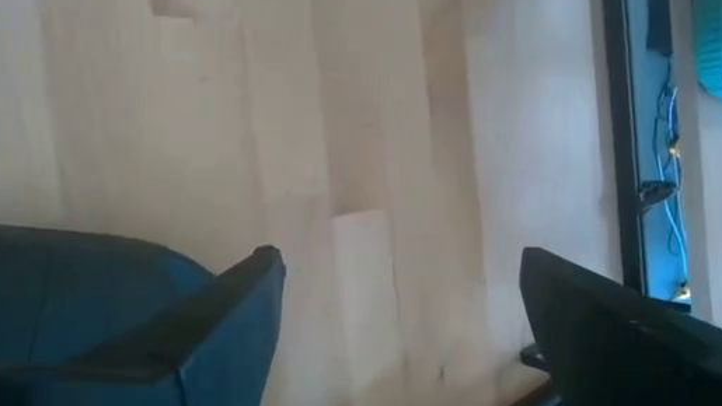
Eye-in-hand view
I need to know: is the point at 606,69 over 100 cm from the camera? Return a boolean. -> false
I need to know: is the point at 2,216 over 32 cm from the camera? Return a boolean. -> false
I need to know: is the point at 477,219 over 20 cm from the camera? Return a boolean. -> true
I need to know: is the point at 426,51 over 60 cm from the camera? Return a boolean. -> false
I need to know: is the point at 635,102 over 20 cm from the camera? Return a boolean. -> true
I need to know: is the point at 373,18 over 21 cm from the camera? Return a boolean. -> true
